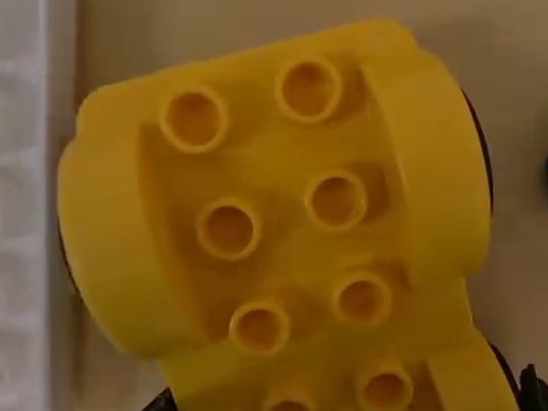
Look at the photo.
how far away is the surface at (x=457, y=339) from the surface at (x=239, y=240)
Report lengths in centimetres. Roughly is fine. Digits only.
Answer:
4
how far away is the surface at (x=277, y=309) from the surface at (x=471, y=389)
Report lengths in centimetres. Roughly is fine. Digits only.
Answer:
3
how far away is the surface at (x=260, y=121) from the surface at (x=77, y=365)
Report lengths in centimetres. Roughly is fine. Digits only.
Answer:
7
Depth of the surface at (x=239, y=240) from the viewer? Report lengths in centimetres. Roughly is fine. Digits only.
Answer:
7
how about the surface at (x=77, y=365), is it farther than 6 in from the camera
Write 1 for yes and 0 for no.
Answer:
0
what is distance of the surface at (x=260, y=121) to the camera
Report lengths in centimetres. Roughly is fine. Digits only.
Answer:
7
